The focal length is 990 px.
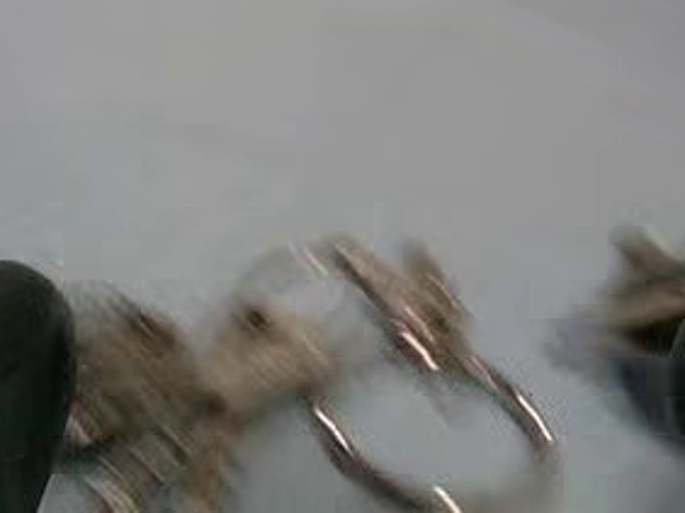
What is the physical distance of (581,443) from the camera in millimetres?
170

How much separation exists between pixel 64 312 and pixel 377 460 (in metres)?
0.071

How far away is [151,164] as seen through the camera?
0.227m

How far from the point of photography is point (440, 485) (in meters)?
0.153

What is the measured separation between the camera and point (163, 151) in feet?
0.772

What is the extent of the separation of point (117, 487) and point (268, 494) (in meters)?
0.022

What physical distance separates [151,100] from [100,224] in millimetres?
74

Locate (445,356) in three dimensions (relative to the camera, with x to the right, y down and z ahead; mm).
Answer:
(19, 18, 184)

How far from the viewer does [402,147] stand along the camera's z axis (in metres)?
0.271

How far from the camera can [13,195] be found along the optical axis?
0.656 feet

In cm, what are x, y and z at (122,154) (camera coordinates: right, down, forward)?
(-5.1, -2.4, 22.9)

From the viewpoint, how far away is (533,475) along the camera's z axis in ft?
0.527

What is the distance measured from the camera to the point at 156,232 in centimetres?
19.9

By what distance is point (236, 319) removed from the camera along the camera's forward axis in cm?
17.4

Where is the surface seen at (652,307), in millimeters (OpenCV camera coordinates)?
(61, 10, 197)
